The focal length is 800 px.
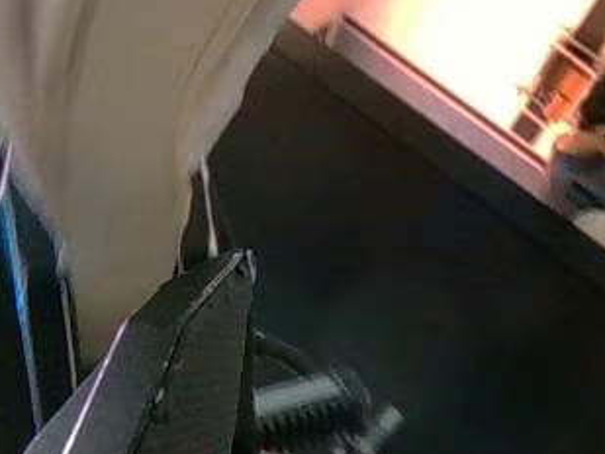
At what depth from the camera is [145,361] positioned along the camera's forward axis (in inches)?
3.36

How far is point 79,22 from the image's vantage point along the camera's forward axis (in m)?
0.084

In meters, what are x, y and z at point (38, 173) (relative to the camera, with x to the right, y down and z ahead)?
(-0.030, -0.006, 0.096)

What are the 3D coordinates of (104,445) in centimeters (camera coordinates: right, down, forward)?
(-1.7, 2.0, 7.7)

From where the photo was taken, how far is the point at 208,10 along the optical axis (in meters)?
0.085

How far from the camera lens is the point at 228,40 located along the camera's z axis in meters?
0.089

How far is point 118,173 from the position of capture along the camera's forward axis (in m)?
0.097

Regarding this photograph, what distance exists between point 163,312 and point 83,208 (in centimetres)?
1.7

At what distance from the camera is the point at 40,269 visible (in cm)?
11.2

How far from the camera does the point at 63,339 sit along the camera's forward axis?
0.115m

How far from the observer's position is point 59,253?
10.6cm

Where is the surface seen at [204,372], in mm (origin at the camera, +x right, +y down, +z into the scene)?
(-11, 16, 95)

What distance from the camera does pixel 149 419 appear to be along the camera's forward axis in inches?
3.12

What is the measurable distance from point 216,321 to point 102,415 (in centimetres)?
2.1
